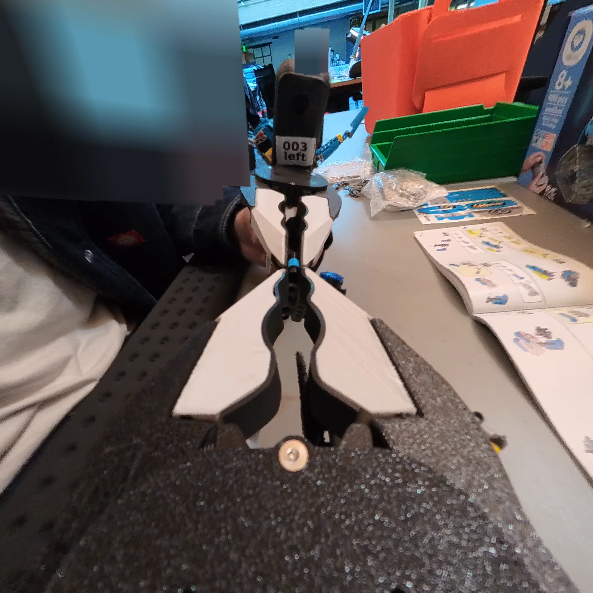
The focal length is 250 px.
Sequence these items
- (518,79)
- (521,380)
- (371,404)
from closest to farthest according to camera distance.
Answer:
(371,404) < (521,380) < (518,79)

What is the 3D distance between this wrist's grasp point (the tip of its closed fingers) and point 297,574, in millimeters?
128

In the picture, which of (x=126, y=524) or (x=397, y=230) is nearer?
(x=126, y=524)

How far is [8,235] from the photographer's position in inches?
9.23

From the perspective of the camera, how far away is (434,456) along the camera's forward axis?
5.5cm

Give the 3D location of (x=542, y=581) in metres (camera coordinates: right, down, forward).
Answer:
(0.039, 0.045, 0.040)

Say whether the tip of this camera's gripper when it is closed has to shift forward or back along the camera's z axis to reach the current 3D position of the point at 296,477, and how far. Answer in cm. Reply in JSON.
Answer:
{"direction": "back", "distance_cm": 10.2}

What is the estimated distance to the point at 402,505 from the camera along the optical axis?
4.5 cm

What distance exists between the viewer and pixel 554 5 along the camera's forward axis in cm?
177.9

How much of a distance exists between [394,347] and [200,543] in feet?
0.223

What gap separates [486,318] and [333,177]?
0.498 m

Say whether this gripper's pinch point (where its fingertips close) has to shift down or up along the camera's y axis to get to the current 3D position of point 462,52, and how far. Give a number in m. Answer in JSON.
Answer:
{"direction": "up", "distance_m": 0.516}

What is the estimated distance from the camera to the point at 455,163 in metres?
0.496

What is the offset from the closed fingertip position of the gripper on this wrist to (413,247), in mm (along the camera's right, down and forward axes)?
(176, -58, 219)

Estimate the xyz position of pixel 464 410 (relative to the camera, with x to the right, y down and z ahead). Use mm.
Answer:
(43, 29, 64)

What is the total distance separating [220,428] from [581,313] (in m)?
0.329

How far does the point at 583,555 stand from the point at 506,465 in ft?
0.145

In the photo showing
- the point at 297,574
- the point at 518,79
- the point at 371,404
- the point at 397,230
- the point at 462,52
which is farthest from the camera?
the point at 518,79

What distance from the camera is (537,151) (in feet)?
1.391

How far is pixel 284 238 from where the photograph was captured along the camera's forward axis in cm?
16.6

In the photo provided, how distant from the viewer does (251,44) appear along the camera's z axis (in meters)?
4.896

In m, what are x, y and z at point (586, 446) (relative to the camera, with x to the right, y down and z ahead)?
(0.193, 0.100, 0.166)

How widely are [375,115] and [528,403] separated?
35.53 inches

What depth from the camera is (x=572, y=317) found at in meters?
0.227

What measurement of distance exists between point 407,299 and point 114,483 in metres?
0.296

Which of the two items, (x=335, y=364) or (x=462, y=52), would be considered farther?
(x=462, y=52)

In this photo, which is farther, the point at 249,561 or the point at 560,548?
the point at 560,548
